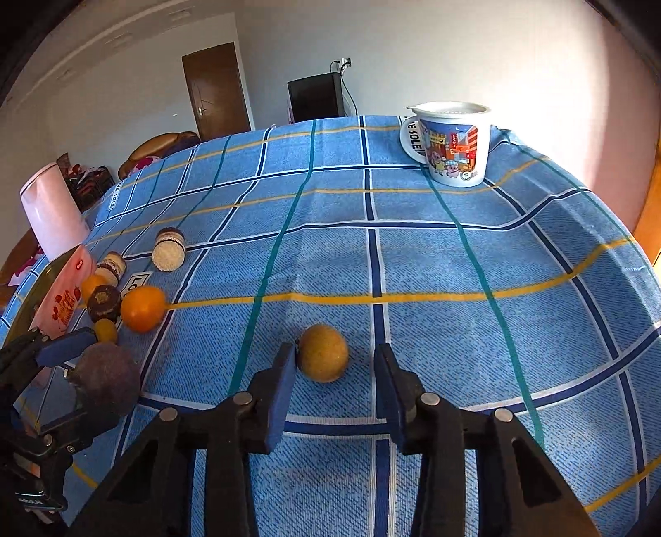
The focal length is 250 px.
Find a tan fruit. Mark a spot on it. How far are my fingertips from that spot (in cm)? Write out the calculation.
Where the fingertips would meet: at (335, 354), depth ~ 12.9 cm
Tan fruit: at (322, 358), depth ~ 11.0 cm
Ahead = object depth - fingertip depth = 11.0 - 12.9 = -1.9 cm
Right of the fingertips ~ -0.6 cm
Down from the fingertips ~ -0.3 cm
Distance = sqrt(ahead**2 + right**2 + down**2) = sqrt((-1.9)**2 + (-0.6)**2 + (-0.3)**2) = 2.0 cm
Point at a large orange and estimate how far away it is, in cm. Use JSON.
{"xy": [143, 305], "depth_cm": 14.5}
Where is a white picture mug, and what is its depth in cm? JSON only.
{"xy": [453, 136], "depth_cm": 21.6}
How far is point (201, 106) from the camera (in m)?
2.951
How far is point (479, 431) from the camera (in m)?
0.061
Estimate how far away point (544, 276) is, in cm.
14.1
